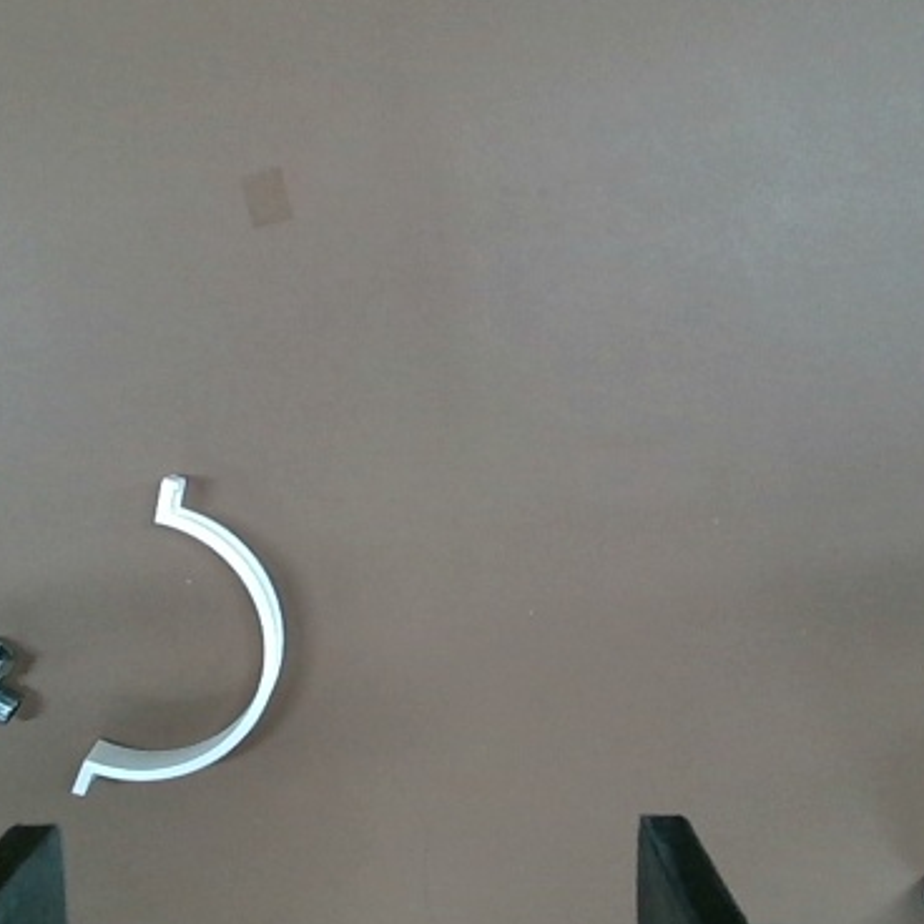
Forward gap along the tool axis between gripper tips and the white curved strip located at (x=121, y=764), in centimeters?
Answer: Roughly 38.9 cm.
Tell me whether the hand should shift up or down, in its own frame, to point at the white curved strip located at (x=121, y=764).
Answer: Go down.
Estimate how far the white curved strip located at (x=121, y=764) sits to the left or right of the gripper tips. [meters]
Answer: My estimate is 0.162 m left.
